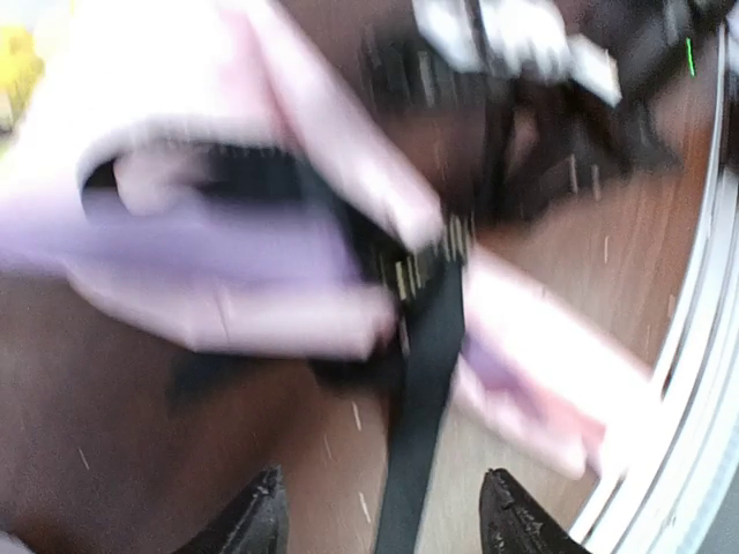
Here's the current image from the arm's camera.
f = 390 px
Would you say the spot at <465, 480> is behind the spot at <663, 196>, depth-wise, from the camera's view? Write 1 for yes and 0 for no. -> 0
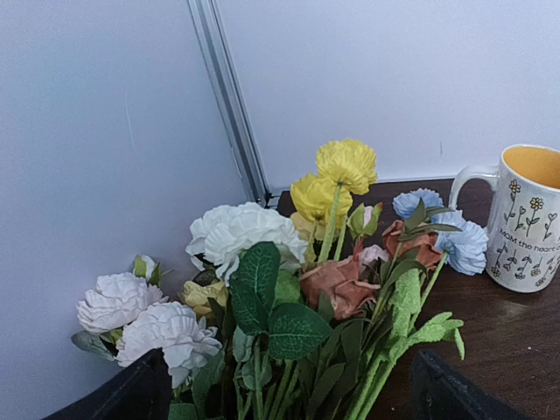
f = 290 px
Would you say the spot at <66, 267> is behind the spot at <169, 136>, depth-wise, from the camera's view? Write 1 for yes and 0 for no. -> 0
